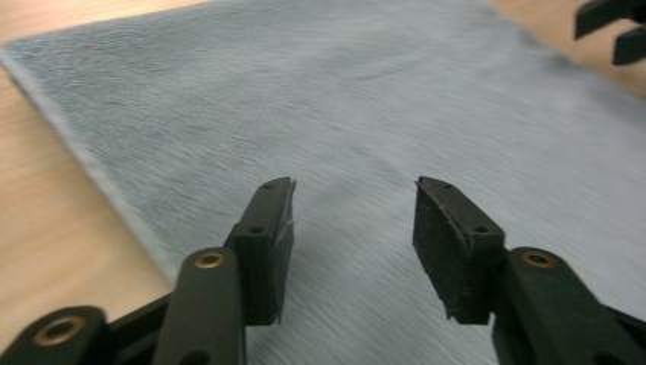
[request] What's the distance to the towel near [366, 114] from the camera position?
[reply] Approximately 8.0 in.
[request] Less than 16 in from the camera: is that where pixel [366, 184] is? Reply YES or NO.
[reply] YES
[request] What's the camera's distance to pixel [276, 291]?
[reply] Roughly 3.1 in.
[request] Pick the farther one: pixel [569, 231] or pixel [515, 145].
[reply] Pixel [515, 145], I'd say.
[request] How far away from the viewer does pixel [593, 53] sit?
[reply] About 12.9 in from the camera.
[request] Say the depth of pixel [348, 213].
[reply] Maybe 6.3 in.
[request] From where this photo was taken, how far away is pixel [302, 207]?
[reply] 6.2 in from the camera.
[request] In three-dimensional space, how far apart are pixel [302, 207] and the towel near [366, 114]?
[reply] My estimate is 3.1 in.
